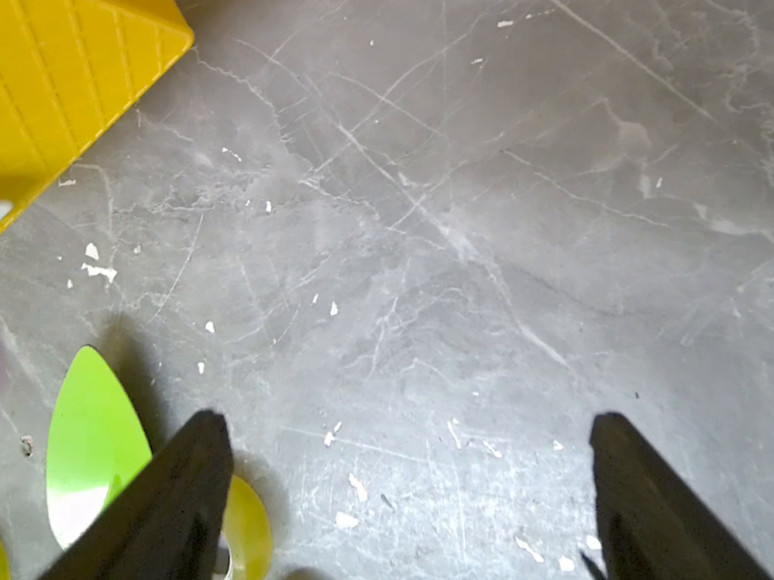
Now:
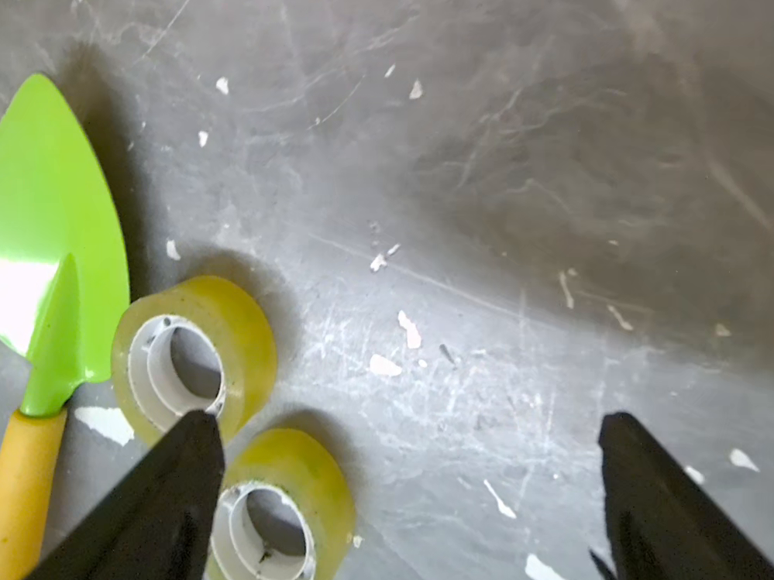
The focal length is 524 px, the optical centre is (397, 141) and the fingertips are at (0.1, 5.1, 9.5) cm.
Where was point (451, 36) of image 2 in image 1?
[349, 269]
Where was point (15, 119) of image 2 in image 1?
[73, 378]
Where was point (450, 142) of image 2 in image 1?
[361, 341]
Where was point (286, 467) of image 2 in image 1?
out of view
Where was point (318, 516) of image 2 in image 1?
out of view
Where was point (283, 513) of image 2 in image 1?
out of view
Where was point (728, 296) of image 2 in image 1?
[555, 419]
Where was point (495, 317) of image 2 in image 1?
[412, 465]
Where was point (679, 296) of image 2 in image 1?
[525, 425]
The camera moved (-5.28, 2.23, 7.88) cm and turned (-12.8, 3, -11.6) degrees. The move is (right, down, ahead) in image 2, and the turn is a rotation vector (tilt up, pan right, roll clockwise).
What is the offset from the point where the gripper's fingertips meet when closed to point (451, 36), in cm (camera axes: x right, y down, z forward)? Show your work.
In image 1: (349, 269)
Lens distortion: small
Without the rotation = (349, 269) rotated by (12.8, -3, 11.6) degrees = (310, 136)
Shift in x = 310 - 451 = -141 px
Pixels from centre = 310 - 397 = -87 px
Depth = (focal length · move right - pixels from centre · move ahead) / shift = (524 · (-5.28) - (-87) · 7.88) / (-141) = (-2766.72 - (-685.56)) / (-141) = -2081.16 / (-141) = 14.8 cm
Right of the camera ≈ 1.5 cm
Down from the camera ≈ -2.8 cm
Offset = (right, down, depth) - fingertips = (1.5, -2.8, 14.8) - (0.1, 5.1, 9.5) = (1.4, -7.9, 5.3) cm
Would closing now pinch that exact spot? no
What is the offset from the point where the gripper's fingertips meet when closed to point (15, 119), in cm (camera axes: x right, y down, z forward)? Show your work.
In image 1: (73, 378)
Lens distortion: small, but non-square pixels can throw off triangulation
Estimated depth ≈ 17.6 cm
Right of the camera = (x - centre x) · depth / focal length = (15 - 397) · 17.6 / 524 = -12.8 cm
Down from the camera = (y - centre y) · depth / focal length = (119 - 141) · 17.6 / 524 = -0.7 cm
Offset = (right, down, depth) - fingertips = (-12.8, -0.7, 17.6) - (0.1, 5.1, 9.5) = (-12.9, -5.8, 8.1) cm
Would closing now pinch that exact spot? no
